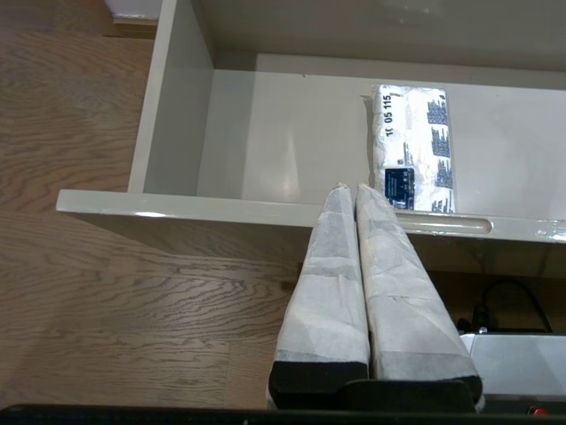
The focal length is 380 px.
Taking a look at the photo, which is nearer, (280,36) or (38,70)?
(280,36)

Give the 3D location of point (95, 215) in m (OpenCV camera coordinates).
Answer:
(-0.150, 0.002, 0.325)

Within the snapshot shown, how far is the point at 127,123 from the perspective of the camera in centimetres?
102.5

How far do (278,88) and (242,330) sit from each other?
0.54 metres

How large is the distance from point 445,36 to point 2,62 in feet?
3.80

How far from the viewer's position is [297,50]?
1.848 feet

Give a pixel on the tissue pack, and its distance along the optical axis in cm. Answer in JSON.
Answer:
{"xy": [413, 147], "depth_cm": 48.4}

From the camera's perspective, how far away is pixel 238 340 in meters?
0.85

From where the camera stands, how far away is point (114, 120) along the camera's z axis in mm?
1031

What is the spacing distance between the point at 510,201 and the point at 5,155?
1.15 meters

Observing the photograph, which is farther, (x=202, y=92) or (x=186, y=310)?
(x=186, y=310)

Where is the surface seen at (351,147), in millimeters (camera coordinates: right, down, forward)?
(97, -91, 532)

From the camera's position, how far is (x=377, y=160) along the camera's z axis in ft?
1.64

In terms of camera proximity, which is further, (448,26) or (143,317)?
(143,317)

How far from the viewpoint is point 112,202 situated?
32.0cm

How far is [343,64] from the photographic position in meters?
0.57

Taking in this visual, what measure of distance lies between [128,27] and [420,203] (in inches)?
38.32

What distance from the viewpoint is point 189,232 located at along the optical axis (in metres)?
0.37
